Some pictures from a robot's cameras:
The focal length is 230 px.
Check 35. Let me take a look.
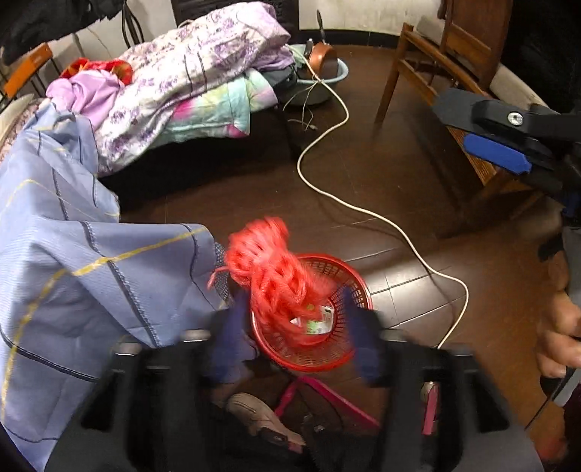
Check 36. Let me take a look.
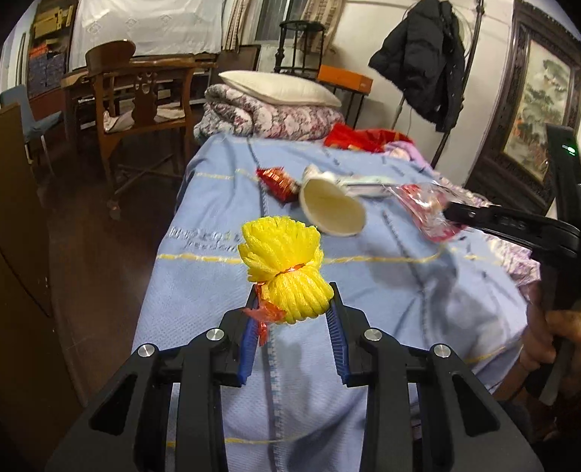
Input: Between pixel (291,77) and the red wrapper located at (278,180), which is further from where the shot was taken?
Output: Pixel (291,77).
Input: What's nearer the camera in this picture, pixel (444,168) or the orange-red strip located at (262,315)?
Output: The orange-red strip located at (262,315).
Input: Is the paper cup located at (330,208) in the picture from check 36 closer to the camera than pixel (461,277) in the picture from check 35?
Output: Yep.
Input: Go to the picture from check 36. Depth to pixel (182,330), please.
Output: Roughly 14.4 cm.
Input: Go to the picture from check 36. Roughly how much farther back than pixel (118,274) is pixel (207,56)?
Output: Roughly 149.3 cm.
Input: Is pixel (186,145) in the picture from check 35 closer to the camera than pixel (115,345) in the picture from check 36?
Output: Nope.
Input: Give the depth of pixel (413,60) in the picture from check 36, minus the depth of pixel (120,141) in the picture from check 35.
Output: 22.4 cm.
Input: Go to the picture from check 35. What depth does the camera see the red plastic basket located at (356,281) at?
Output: Roughly 39.2 cm.
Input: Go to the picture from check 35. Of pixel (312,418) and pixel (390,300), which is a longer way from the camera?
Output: Pixel (390,300).
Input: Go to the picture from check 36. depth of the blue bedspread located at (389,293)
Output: Roughly 20.0 cm.
